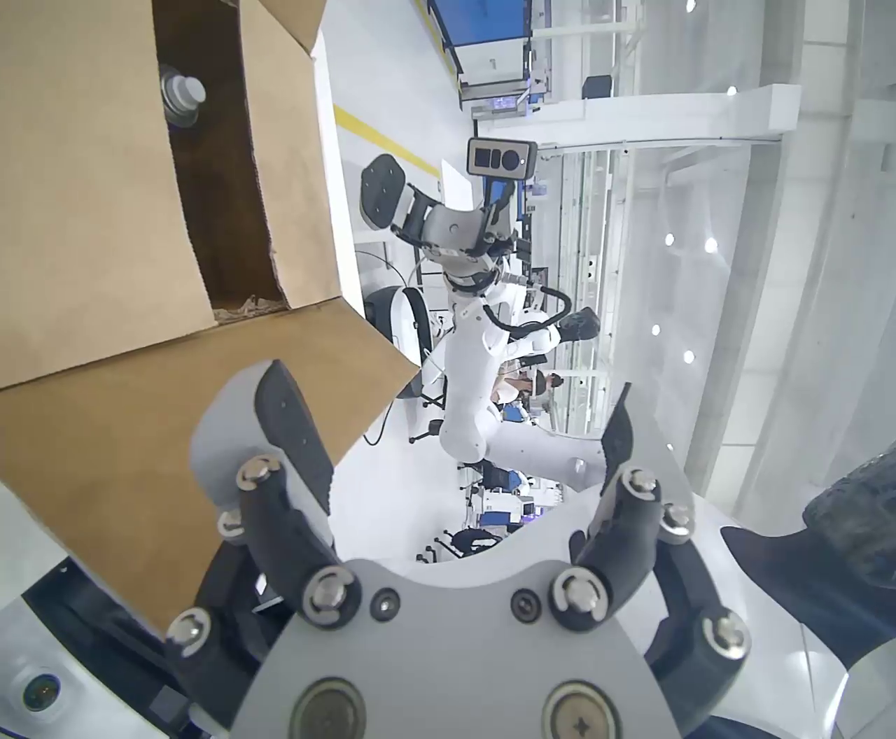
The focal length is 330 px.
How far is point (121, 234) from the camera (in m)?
0.151
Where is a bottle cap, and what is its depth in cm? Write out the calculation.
Position in the image: (180, 91)
Edge pixels: (187, 77), (187, 111)
Span in the image = 111 − 77 = 34 px
Real span ≈ 2.3 cm
Distance from the camera = focal length × real span ÷ span in the image = 330 × 2.3 ÷ 34 = 22.3 cm
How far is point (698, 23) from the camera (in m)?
3.954
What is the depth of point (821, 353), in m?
3.903
